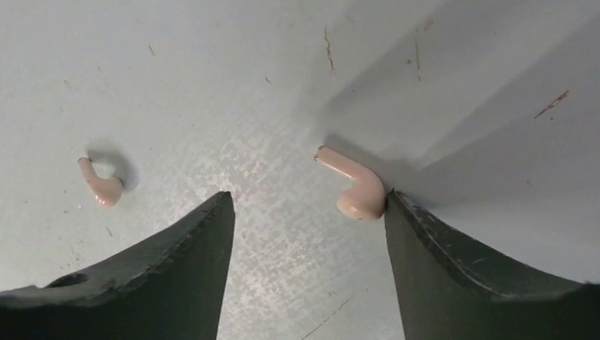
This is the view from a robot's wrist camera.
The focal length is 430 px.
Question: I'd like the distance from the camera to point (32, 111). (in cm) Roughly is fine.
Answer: Maybe 23cm.

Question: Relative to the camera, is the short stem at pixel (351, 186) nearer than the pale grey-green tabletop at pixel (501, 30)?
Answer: nope

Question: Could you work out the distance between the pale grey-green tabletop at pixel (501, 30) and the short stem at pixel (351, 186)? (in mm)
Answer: Approximately 72mm.

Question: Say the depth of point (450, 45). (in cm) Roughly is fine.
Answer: It's roughly 12cm from the lens.

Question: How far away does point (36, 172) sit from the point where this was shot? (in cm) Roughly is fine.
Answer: I'd estimate 26cm.

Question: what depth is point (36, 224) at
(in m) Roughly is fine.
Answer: 0.29m from the camera.

